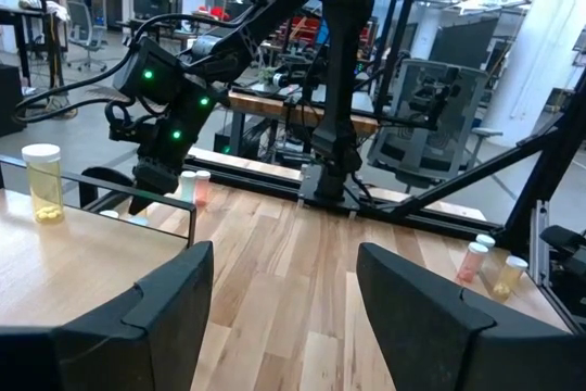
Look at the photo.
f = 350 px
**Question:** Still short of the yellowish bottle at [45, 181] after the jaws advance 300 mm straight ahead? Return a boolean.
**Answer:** false

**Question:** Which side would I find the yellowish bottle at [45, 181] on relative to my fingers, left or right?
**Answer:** left

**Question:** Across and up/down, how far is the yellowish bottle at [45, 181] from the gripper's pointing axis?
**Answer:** 184 mm to the left; 28 mm down

